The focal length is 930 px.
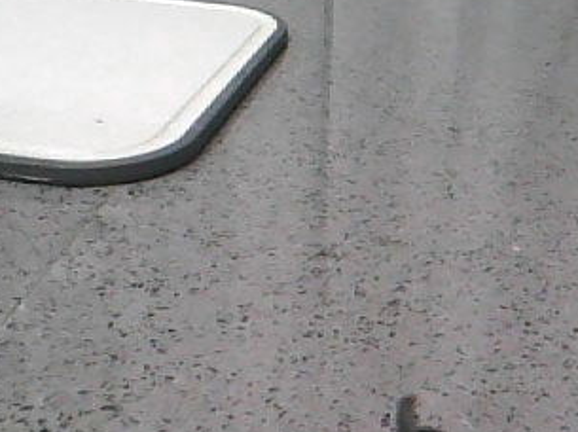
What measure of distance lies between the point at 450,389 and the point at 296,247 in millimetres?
88

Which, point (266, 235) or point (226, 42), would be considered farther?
point (226, 42)

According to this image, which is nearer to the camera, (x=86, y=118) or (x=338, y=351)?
(x=338, y=351)

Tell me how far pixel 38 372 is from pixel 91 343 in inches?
0.68

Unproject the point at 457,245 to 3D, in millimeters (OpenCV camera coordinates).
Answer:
(59, 10, 323)

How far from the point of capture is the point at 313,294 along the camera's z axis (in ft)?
0.955

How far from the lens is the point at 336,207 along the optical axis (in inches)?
13.62

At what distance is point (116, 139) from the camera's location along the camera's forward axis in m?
0.378

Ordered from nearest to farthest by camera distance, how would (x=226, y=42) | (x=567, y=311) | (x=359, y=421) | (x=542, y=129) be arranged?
(x=359, y=421) → (x=567, y=311) → (x=542, y=129) → (x=226, y=42)

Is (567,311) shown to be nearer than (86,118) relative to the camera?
Yes

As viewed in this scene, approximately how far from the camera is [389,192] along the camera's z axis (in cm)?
36.0

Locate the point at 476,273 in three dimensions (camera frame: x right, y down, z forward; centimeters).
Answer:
(6.2, 1.9, 30.6)

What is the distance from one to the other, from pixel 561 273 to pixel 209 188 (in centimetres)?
13.5

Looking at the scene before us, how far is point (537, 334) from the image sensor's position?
0.274m

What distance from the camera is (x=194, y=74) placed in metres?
0.452

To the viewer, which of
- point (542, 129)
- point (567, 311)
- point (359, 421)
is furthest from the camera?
point (542, 129)

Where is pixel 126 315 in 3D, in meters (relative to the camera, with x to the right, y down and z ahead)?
(-0.048, 0.029, 0.279)

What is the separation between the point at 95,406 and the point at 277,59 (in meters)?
0.296

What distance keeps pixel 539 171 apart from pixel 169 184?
5.93 inches

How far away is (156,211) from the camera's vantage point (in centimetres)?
34.0

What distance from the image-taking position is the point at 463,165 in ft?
1.264

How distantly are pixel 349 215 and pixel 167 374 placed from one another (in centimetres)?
11.2

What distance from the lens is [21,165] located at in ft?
1.162
